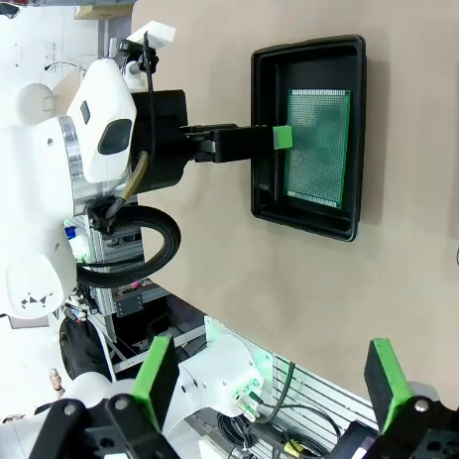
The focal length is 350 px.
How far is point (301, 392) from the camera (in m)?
0.69
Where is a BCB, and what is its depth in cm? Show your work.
Pixel: (317, 146)
Edges: (314, 202), (319, 89)
Size in pixels = √((319 - 314)² + (202 - 89)²) = 113 px
Physical size ≈ 12.1 cm
Depth = focal length · physical size / size in pixels = 350 · 12.1 / 113 = 37.5 cm
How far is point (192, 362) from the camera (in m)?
0.71
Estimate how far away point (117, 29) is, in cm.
254.9
